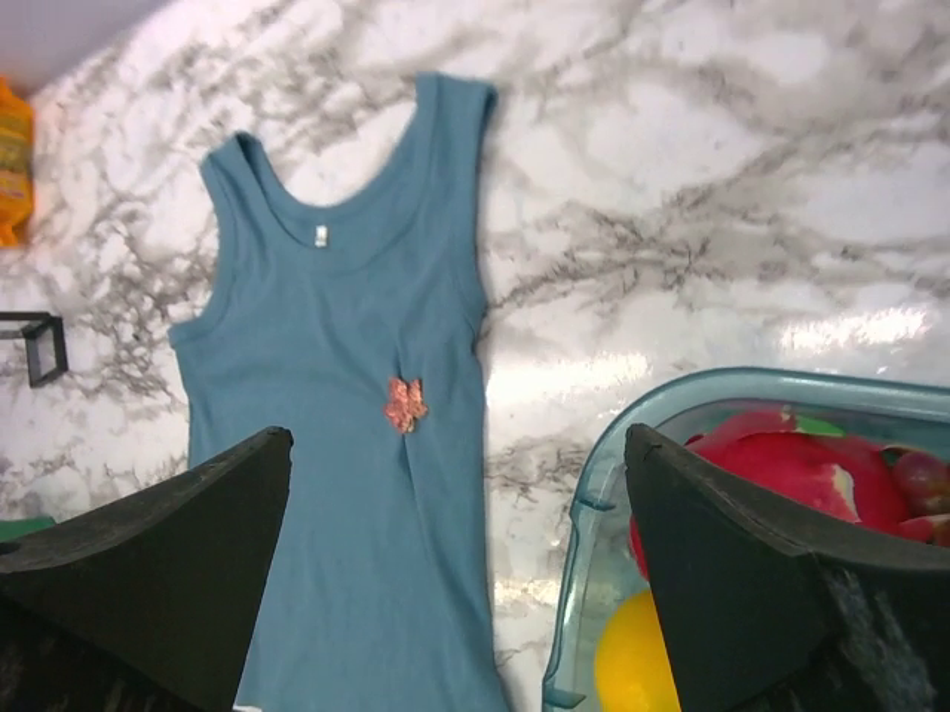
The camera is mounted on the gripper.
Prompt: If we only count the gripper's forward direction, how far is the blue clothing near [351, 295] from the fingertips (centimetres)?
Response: about 25.6 centimetres

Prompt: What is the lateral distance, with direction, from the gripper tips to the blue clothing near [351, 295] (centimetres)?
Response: 9.3 centimetres left

